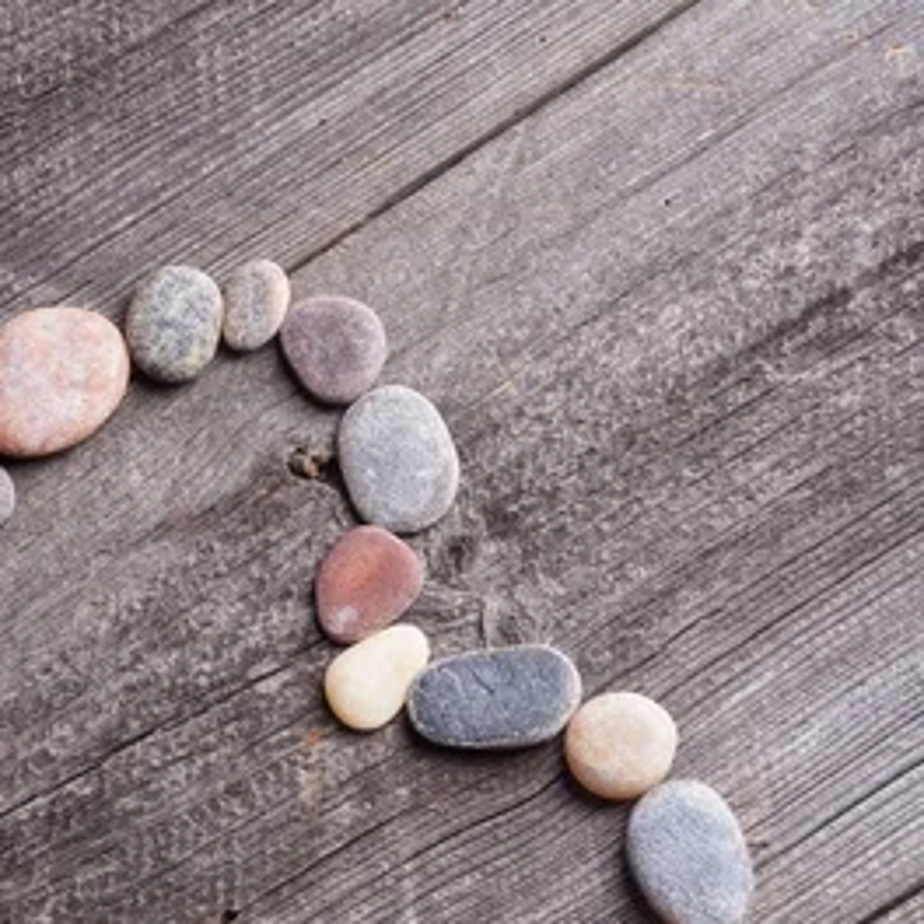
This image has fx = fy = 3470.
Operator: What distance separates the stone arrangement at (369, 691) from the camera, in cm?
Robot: That's 62.8 centimeters.
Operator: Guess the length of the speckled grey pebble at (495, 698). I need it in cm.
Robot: 3.1 centimeters end to end.
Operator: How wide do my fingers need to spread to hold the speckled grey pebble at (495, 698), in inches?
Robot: Just about 0.7 inches.
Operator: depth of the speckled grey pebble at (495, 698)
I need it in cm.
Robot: 62.7 centimeters.
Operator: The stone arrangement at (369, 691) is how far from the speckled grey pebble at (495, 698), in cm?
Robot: Close to 2.3 centimeters.
